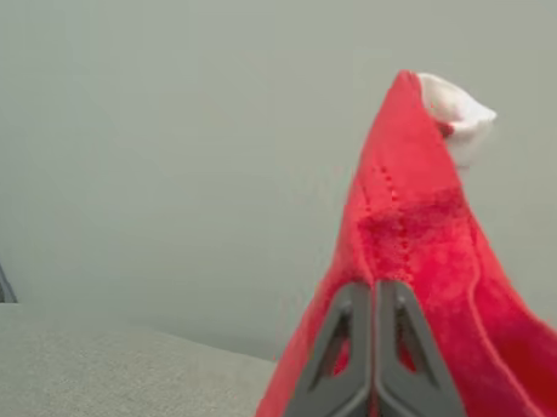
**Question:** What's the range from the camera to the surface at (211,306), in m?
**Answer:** 0.857 m

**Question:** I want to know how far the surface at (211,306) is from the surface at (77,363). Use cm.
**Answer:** 37.3 cm

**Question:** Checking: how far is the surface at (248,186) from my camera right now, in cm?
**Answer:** 72.9 cm

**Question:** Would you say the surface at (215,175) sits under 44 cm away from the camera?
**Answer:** no

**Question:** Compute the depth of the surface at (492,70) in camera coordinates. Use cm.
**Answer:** 52.7 cm

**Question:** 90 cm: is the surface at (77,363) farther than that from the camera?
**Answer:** no

